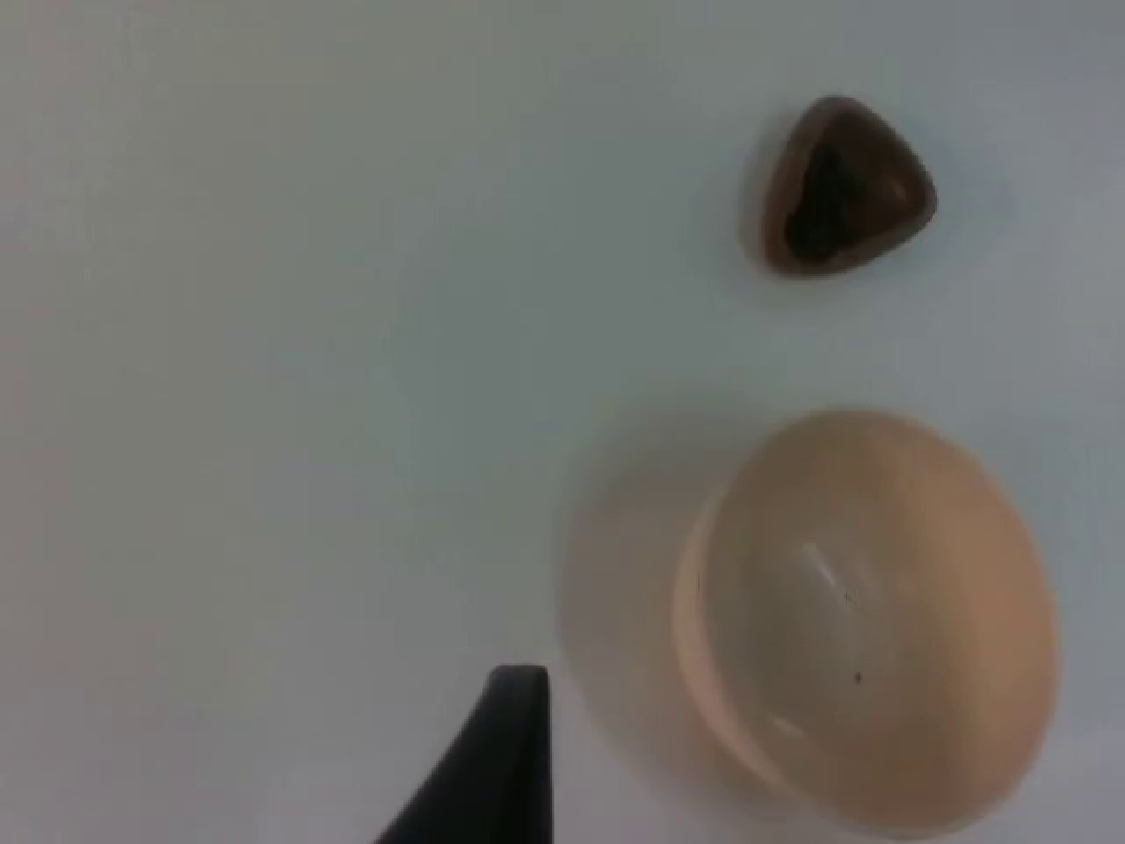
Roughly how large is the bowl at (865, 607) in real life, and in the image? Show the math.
Actual span ≈ 14.5 cm
Edges: (689, 541), (1054, 698)
Span in pixels = √((1054 - 689)² + (698 - 541)²) = 397 px
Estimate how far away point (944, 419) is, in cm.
48.9
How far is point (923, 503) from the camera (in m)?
0.43
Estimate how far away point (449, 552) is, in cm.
38.4
